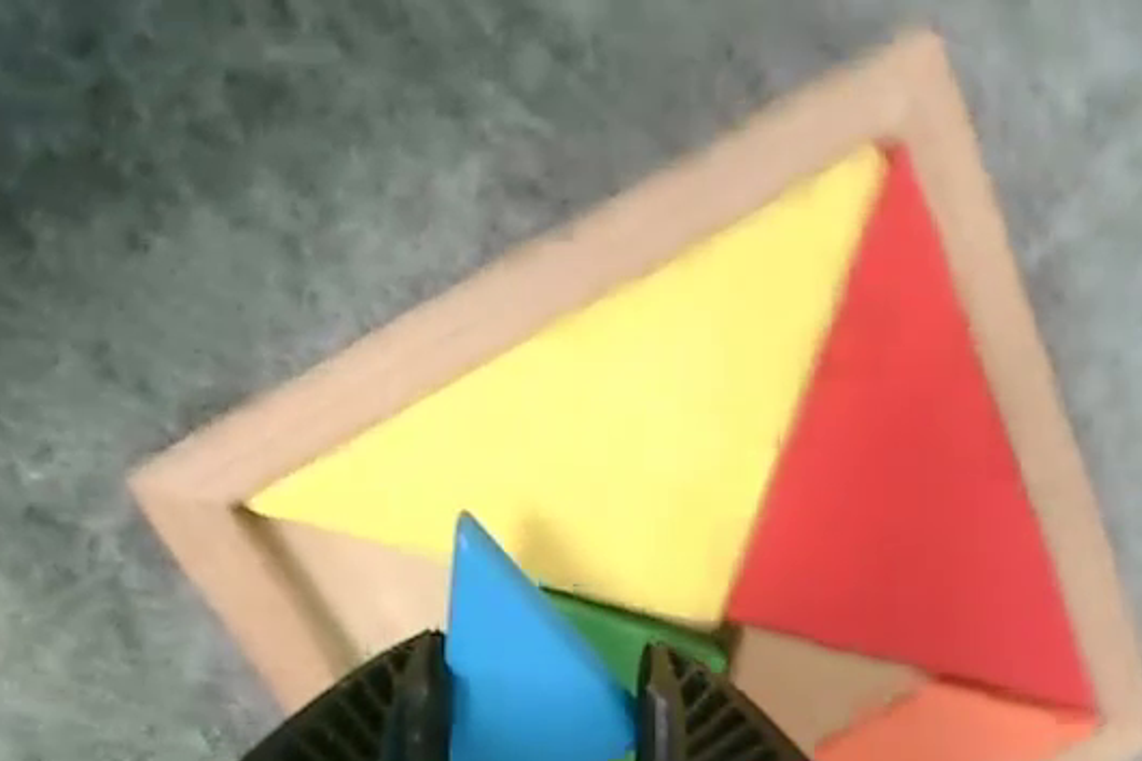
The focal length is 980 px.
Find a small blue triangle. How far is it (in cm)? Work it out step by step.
Pixel: (541, 712)
Edge pixels: (454, 693), (630, 705)
Size in the image = √((630 − 454)² + (705 − 693)²) = 176 px
Actual size ≈ 2.2 cm
Distance = focal length × actual size ÷ size in the image = 980 × 2.2 ÷ 176 = 12.2 cm
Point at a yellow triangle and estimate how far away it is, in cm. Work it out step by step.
Pixel: (613, 443)
Edge pixels: (559, 319), (721, 601)
Size in the image = √((721 − 559)² + (601 − 319)²) = 325 px
Actual size ≈ 4.9 cm
Distance = focal length × actual size ÷ size in the image = 980 × 4.9 ÷ 325 = 14.8 cm
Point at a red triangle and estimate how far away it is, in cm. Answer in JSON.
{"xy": [895, 544], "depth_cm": 15.1}
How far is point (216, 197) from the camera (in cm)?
12.7
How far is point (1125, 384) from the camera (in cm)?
16.0
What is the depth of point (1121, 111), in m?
0.146
